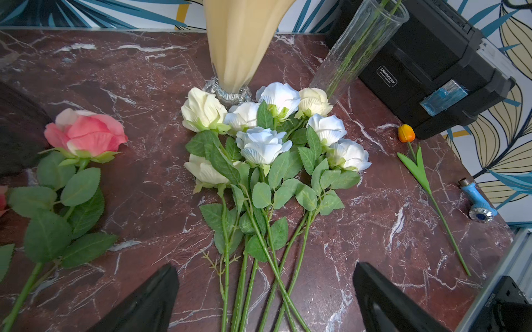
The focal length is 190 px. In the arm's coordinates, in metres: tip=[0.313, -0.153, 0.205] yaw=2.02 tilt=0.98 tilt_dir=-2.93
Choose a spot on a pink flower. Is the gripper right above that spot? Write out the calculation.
Pink flower: at (82, 129)
Where the gripper would land: (221, 268)
Gap right in the image ≈ -0.188 m
Gap up in the image ≈ 0.144 m
Image right, in the arm's axes = (cos(yaw), sin(yaw)) = (cos(2.02), sin(2.02)) = (-0.434, 0.901)
Image up, in the arm's axes = (-sin(yaw), cos(yaw)) = (-0.901, -0.434)
Move = gap right × image right + gap up × image up = -0.188 × (-0.434, 0.901) + 0.144 × (-0.901, -0.434) = (-0.048, -0.232) m
Target = tip + move = (0.313, -0.153) + (-0.048, -0.232) = (0.265, -0.385) m
Length of the move = √((-0.048)² + (-0.232)²) = 0.237 m
Lined up (within 0.02 m)? 0.237 ≥ 0.02, so no
